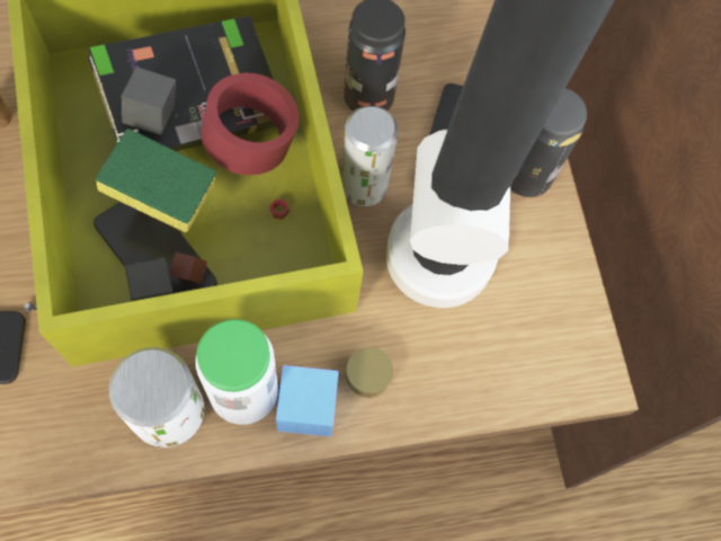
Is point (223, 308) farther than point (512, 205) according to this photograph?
No

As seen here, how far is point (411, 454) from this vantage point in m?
1.59

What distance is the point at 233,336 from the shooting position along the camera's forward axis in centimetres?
76.5

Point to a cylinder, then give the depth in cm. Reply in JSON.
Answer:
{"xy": [368, 372], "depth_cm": 88.7}

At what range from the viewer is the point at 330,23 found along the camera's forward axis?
1.07 m

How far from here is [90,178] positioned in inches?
38.14

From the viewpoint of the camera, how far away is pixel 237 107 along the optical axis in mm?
958

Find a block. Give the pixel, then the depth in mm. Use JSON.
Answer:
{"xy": [306, 400], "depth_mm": 839}

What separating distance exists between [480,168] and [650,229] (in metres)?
0.49

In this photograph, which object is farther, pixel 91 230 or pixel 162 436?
pixel 91 230

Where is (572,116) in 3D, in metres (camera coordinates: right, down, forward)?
(0.213, -0.154, 0.869)

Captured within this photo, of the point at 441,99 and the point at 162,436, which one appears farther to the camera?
the point at 441,99

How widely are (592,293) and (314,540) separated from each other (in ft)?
2.63

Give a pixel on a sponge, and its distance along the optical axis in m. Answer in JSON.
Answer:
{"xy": [156, 179], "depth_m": 0.875}

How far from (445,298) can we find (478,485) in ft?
2.53

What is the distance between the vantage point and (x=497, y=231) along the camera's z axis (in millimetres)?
772

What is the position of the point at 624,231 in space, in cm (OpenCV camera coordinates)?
(36.2, -5.3, 118.6)

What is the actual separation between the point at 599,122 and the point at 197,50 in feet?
1.91

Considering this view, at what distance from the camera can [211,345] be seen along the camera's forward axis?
0.76 m

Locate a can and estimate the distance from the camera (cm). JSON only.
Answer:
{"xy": [367, 154], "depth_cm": 86.4}

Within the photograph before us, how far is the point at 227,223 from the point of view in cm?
95.8
